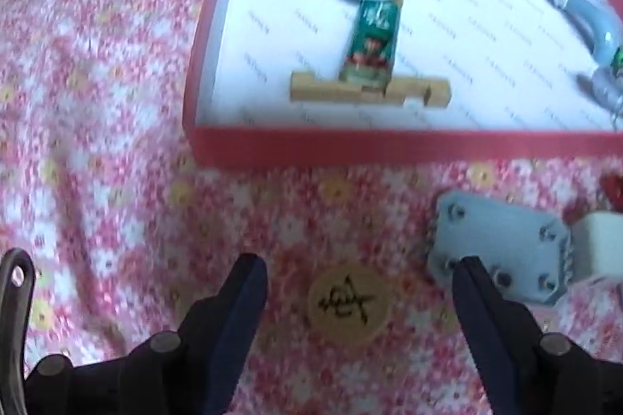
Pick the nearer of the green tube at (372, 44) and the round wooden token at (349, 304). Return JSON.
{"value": "round wooden token"}
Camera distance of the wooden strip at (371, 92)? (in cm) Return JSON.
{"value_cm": 18.5}
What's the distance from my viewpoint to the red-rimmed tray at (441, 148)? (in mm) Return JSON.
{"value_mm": 168}
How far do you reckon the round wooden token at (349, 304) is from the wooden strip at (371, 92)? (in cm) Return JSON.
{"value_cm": 9.5}
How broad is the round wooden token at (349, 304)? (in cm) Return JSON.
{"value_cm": 3.0}
